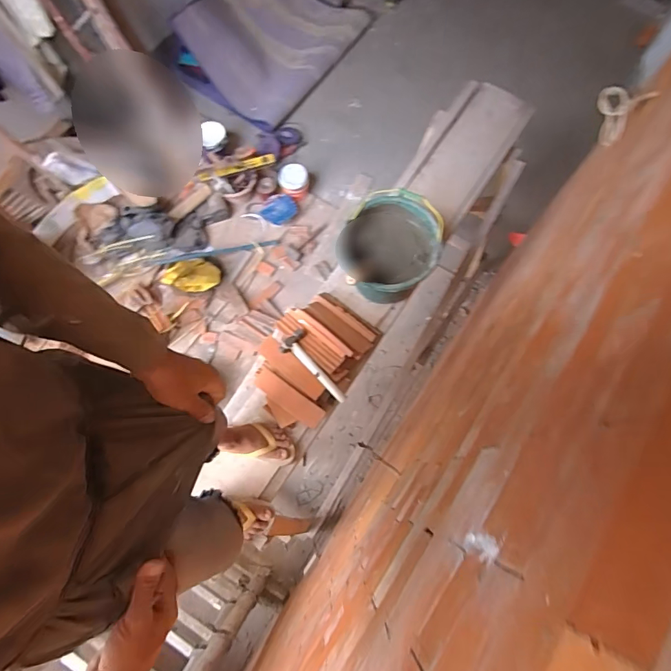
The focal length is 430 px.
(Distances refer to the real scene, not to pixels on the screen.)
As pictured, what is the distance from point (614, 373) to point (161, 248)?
2.606 meters

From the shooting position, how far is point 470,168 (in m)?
1.633

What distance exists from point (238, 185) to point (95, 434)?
2.405m

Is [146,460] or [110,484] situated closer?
[110,484]

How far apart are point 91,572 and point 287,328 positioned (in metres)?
0.943

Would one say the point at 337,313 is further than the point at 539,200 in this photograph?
No

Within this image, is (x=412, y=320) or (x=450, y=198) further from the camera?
(x=412, y=320)

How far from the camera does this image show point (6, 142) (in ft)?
7.178

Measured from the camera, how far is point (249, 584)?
76.54 inches

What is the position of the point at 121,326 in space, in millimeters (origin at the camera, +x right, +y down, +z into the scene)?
(-230, -10, 465)

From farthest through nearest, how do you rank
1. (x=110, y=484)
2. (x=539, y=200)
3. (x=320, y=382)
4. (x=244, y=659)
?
1. (x=539, y=200)
2. (x=244, y=659)
3. (x=320, y=382)
4. (x=110, y=484)

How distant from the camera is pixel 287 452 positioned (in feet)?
4.131

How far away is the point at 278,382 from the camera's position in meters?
1.290

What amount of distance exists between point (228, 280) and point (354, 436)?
1160 millimetres

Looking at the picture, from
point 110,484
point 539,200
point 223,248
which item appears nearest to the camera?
point 110,484

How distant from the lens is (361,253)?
136.8 centimetres

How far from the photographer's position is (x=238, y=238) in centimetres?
263.9

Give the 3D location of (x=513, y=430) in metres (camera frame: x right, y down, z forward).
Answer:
(0.201, 0.107, 0.479)

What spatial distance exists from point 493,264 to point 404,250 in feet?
4.489

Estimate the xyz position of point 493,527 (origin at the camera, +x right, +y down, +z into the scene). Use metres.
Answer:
(0.142, 0.172, 0.381)

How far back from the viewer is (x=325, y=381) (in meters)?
1.266

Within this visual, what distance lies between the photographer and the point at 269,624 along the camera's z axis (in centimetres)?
200.9

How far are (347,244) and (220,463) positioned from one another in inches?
30.67
